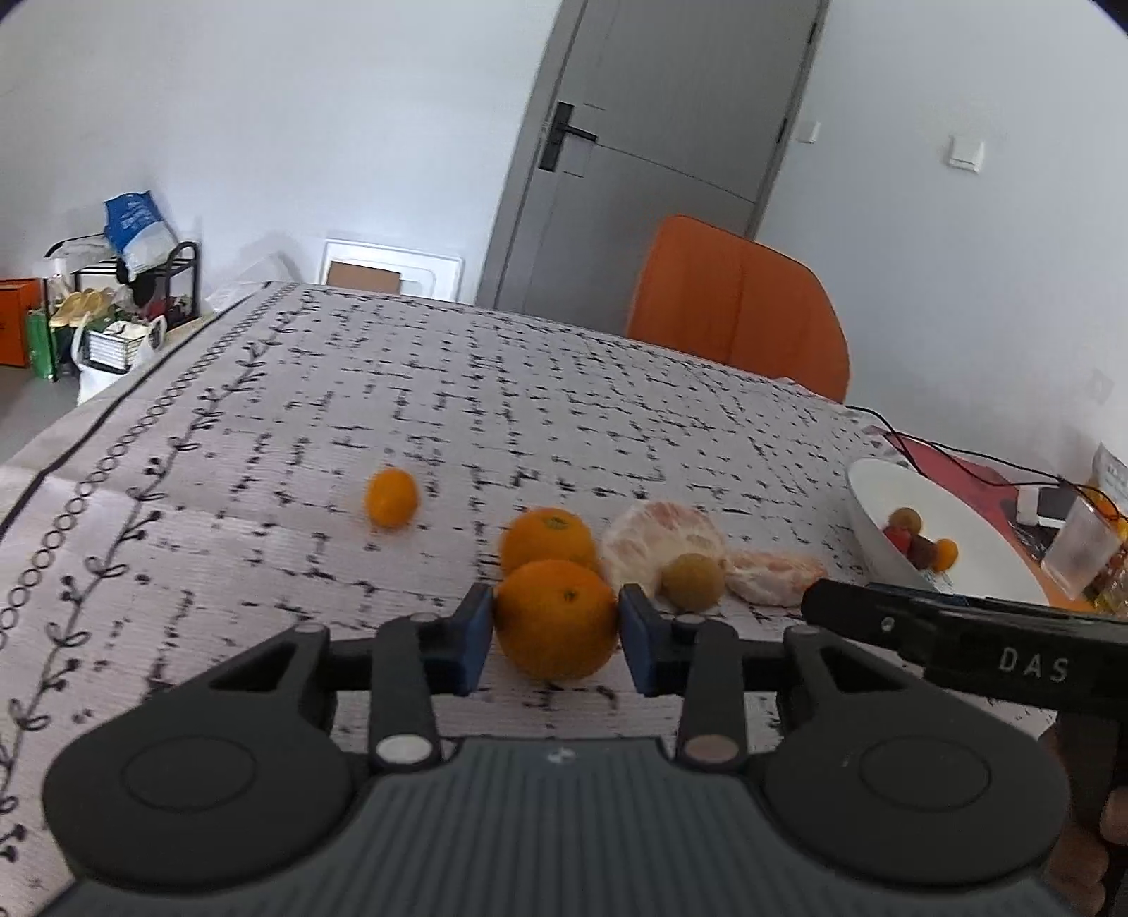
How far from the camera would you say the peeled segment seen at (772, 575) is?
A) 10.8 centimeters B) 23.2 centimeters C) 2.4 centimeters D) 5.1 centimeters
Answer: B
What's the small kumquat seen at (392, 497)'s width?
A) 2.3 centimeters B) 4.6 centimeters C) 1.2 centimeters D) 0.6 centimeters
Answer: A
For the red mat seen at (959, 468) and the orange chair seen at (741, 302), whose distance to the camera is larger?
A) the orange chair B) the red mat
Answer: A
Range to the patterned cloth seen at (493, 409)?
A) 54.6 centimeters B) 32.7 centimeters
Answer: B
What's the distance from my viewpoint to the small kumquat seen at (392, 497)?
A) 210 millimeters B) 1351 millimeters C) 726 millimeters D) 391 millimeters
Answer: A
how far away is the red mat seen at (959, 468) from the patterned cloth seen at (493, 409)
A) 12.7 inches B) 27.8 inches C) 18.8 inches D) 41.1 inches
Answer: B
